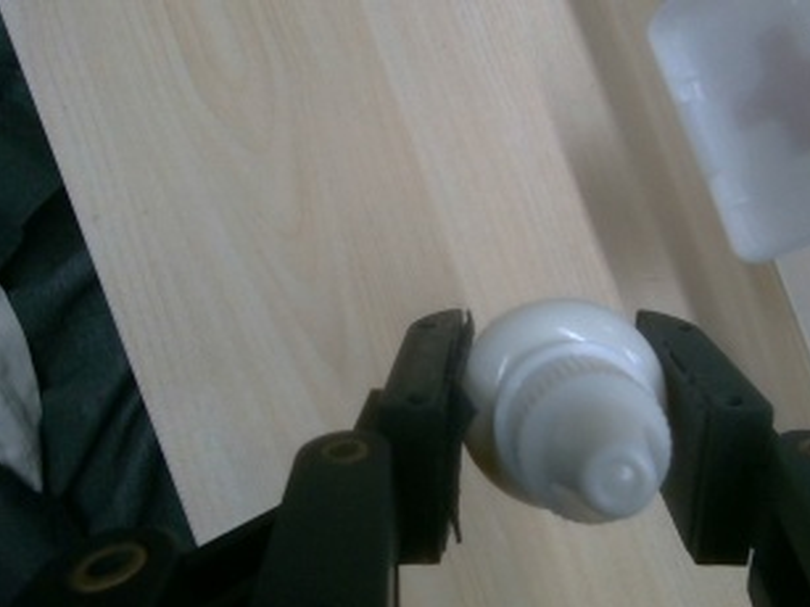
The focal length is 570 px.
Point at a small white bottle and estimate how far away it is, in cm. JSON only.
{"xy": [568, 442], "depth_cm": 7.0}
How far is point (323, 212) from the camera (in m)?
0.19
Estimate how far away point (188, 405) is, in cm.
18.5
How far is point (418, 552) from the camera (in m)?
0.08
